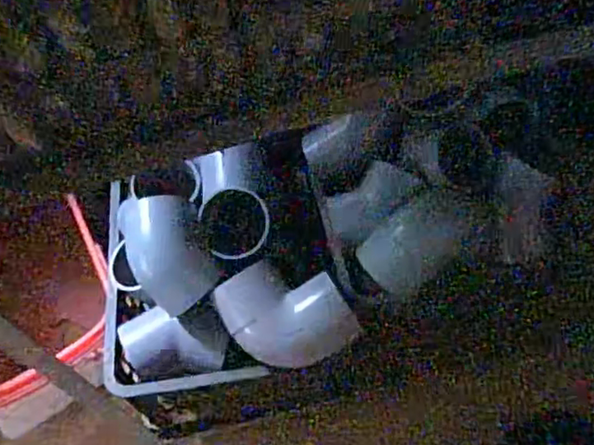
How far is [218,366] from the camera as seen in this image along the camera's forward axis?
0.828 meters

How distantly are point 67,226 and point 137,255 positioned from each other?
0.392 metres

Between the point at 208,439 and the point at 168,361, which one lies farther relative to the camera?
the point at 208,439

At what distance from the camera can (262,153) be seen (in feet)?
2.901

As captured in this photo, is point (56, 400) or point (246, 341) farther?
point (56, 400)

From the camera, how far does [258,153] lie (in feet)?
2.900

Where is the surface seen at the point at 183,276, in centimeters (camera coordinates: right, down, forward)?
(-15.5, 7.4, 83.0)

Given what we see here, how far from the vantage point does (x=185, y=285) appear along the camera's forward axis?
832 millimetres

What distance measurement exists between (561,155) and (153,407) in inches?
28.11

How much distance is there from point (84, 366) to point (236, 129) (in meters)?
0.433

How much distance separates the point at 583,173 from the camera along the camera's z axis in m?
0.637

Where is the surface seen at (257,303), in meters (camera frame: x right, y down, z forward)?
(-0.049, 0.101, 0.757)

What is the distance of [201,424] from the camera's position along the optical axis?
3.250 feet

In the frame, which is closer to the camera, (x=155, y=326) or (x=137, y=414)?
(x=155, y=326)

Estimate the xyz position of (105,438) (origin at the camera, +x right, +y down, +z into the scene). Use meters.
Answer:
(-0.318, 0.360, 1.024)

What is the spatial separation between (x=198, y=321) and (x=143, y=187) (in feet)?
0.694

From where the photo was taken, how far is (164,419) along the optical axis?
0.987 m

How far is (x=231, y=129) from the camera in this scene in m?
0.879

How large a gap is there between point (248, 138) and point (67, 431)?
58.2 cm

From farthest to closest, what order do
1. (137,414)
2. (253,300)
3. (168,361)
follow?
(137,414) → (168,361) → (253,300)

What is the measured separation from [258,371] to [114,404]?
1.028ft

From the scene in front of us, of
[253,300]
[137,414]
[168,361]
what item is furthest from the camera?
[137,414]

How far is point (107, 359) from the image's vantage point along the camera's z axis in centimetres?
85.5
